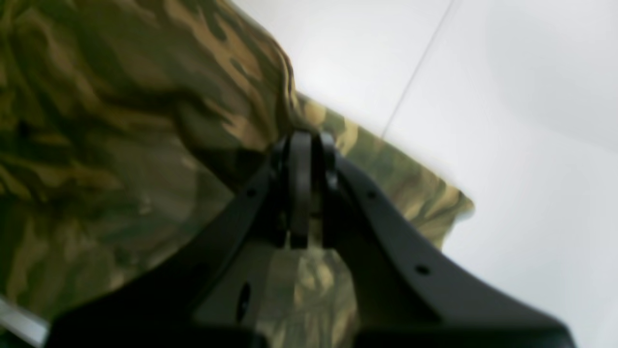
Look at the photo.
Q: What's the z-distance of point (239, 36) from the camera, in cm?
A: 14.8 cm
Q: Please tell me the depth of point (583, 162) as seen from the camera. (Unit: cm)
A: 21.7 cm
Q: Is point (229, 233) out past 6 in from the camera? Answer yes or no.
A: no
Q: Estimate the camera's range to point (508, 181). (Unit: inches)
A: 8.2 in
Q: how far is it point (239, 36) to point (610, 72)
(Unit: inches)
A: 11.4 in
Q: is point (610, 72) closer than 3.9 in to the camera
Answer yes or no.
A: no
